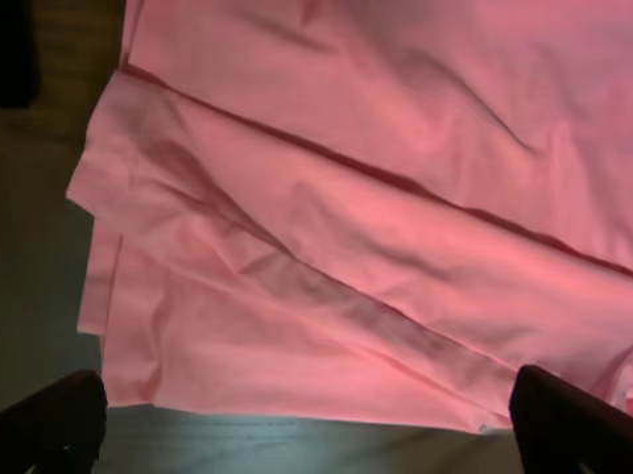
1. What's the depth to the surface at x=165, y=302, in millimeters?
226 millimeters
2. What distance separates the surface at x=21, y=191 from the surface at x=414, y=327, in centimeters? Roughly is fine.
23 centimeters
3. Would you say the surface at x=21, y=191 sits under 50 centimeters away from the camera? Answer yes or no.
yes
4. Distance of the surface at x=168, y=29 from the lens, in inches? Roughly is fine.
8 inches
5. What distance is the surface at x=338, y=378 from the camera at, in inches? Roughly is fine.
10 inches
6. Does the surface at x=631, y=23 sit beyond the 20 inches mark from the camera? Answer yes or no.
no
